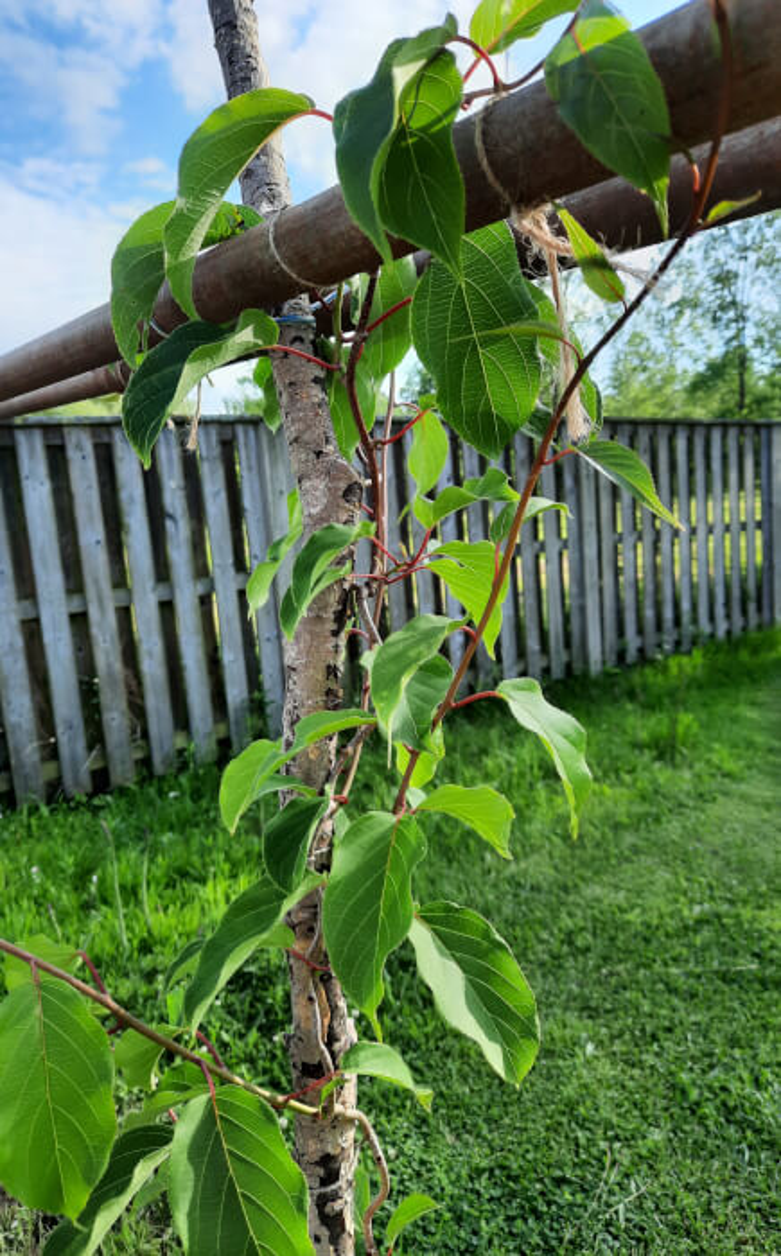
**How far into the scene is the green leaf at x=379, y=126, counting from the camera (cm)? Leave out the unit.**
50.5

